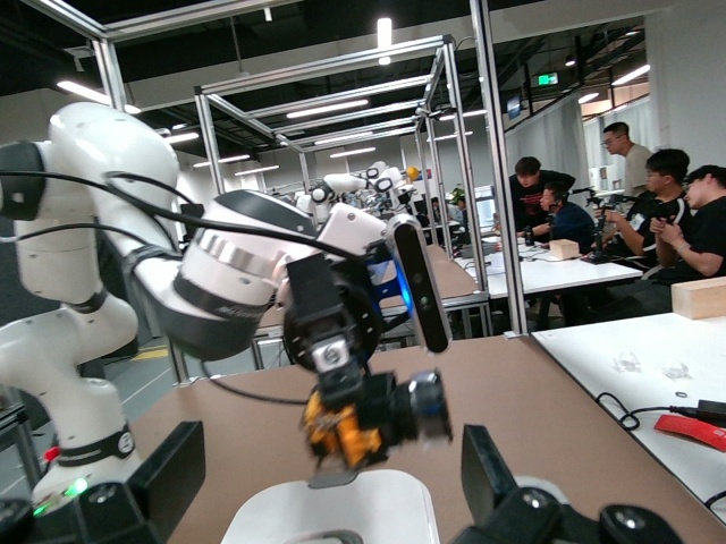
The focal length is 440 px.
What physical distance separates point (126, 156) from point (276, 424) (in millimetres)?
774

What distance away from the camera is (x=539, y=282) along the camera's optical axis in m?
2.279

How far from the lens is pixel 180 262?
426 millimetres

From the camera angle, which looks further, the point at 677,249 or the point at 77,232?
the point at 677,249

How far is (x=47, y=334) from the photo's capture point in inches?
27.74

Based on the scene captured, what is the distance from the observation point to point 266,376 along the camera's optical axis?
1434mm

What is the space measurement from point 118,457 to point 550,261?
257.9cm

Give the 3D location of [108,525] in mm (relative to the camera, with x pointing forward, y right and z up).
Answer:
(96, -57, -55)

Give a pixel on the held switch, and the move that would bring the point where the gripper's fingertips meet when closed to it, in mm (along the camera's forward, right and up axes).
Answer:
[363, 422], offset (147, 9, -45)

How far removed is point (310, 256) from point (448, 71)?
1902 mm

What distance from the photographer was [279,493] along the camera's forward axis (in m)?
0.548

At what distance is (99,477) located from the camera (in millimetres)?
798

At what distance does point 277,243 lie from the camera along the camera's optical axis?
1.248 ft

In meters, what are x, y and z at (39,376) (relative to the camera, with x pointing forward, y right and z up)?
(0.702, -0.527, -0.166)

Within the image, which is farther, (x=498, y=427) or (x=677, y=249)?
(x=677, y=249)

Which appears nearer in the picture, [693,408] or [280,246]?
[280,246]

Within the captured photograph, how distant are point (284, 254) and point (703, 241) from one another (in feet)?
8.280

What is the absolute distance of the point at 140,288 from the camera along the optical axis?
423mm

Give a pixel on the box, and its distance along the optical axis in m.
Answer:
[329,516], 0.490 m
